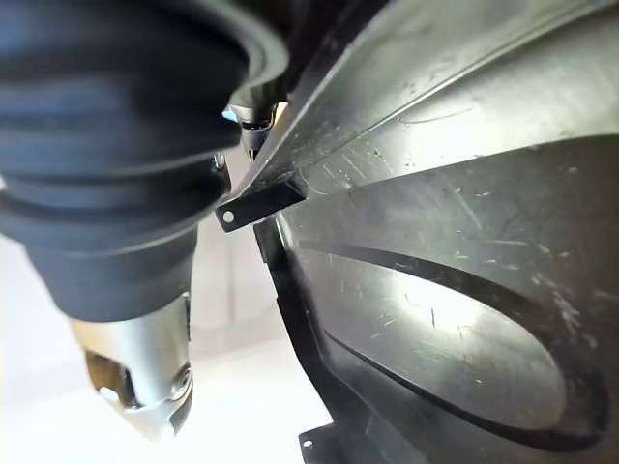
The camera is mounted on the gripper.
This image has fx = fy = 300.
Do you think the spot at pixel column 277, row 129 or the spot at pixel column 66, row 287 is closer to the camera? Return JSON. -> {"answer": "spot at pixel column 66, row 287"}
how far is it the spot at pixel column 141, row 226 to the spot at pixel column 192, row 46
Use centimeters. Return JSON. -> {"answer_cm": 3}
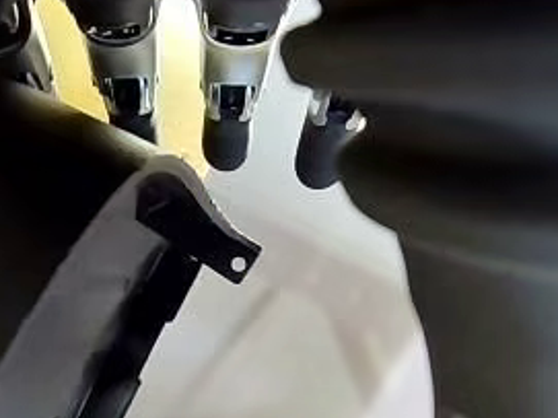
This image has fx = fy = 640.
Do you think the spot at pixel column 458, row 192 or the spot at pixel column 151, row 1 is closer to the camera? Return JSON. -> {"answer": "spot at pixel column 458, row 192"}
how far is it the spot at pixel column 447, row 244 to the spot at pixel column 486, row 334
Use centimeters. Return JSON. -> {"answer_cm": 1}
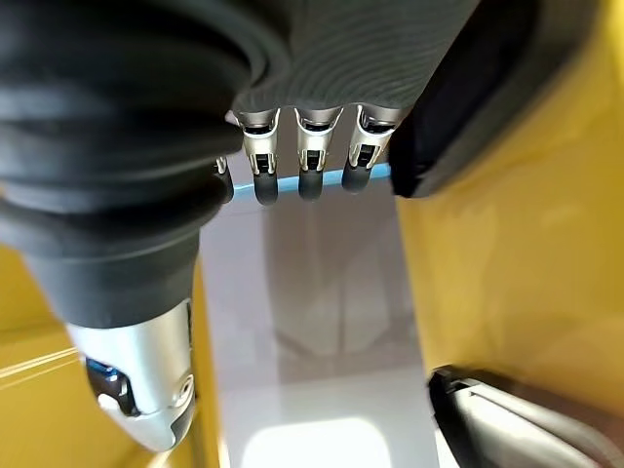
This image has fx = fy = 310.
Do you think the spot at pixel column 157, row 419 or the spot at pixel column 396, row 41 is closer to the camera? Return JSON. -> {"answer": "spot at pixel column 396, row 41"}
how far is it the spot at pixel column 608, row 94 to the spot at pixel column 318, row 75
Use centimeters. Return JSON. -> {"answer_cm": 15}
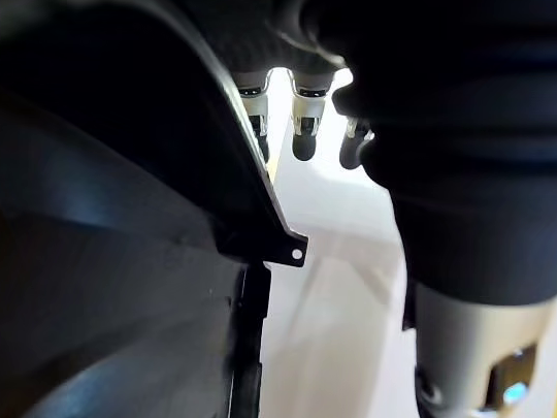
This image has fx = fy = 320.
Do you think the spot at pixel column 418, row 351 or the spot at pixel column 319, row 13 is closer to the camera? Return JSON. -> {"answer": "spot at pixel column 319, row 13"}
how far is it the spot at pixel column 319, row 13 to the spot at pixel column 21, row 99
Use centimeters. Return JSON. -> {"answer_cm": 6}
